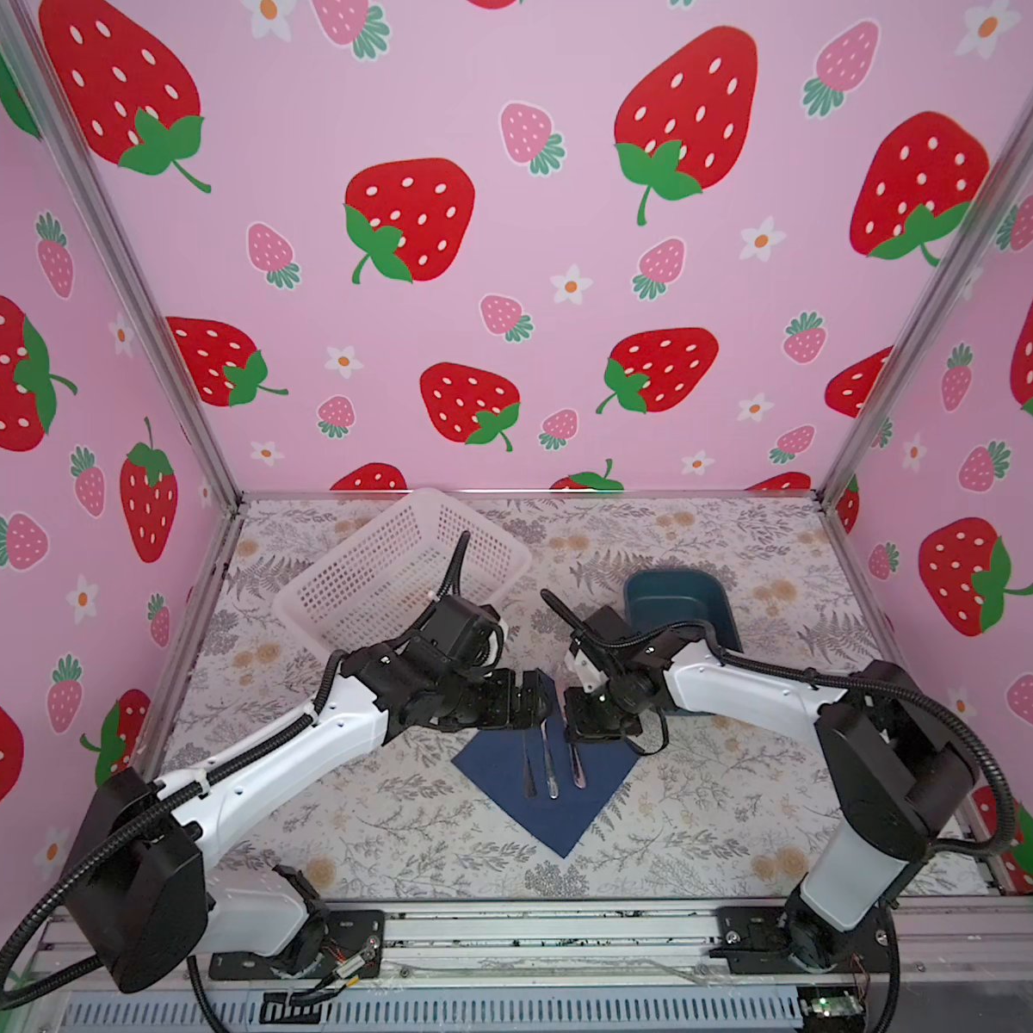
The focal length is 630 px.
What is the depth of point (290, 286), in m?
0.959
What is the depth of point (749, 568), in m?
1.136
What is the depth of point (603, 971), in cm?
74.4
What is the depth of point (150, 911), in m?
0.402
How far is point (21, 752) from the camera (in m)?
0.726
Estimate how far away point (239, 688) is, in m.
0.980
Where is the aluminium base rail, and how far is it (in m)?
(599, 969), 0.742 m
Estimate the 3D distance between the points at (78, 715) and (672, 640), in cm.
76.2
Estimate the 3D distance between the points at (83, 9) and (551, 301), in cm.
65.4
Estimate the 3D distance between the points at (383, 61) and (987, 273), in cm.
86.7
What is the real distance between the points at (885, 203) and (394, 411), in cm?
80.7
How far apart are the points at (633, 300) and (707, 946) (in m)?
0.896
